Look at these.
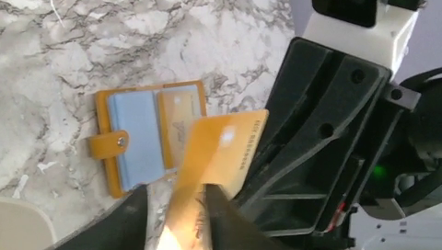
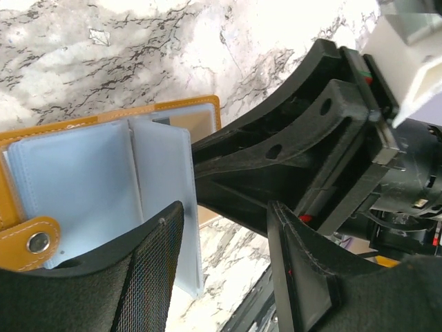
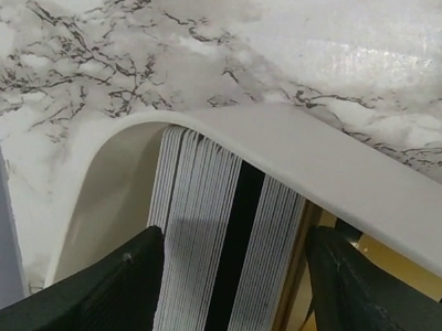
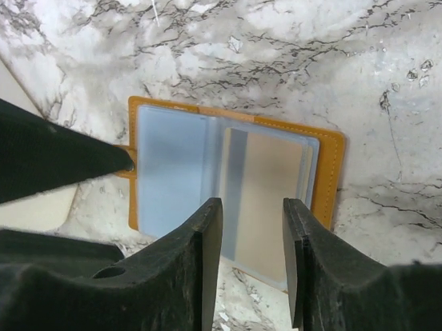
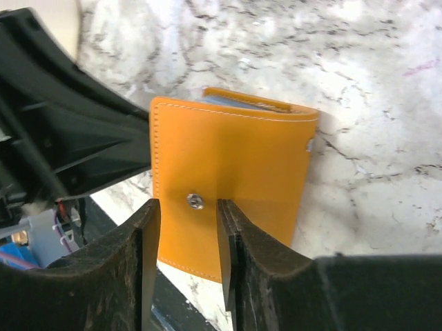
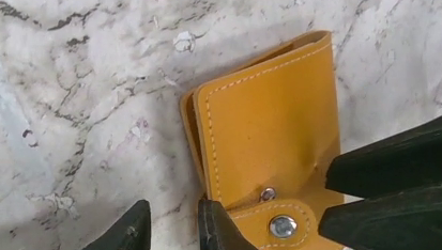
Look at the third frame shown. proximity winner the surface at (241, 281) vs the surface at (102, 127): the surface at (241, 281)
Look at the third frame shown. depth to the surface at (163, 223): 0.168 metres
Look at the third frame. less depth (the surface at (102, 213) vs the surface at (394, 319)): the surface at (394, 319)
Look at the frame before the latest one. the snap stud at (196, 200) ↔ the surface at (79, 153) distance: 0.073 metres
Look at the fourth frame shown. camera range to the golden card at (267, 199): 0.202 metres
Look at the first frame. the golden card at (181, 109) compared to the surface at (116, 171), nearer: the surface at (116, 171)
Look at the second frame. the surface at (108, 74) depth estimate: 0.175 metres
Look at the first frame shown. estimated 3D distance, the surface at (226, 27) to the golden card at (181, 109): 0.198 metres
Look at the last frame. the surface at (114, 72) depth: 0.147 metres
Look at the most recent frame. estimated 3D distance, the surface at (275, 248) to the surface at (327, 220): 0.022 metres
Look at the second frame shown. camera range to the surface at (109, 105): 0.179 metres
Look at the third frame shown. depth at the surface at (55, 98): 0.248 metres
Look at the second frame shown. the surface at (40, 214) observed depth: 0.145 metres
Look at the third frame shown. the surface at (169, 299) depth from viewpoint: 0.172 metres
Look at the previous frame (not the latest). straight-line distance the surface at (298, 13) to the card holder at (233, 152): 0.071 metres
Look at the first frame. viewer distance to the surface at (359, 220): 0.534 metres
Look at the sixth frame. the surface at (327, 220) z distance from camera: 0.168 metres
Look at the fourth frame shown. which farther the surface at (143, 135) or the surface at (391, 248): the surface at (143, 135)
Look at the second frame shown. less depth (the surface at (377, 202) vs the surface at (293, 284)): the surface at (293, 284)
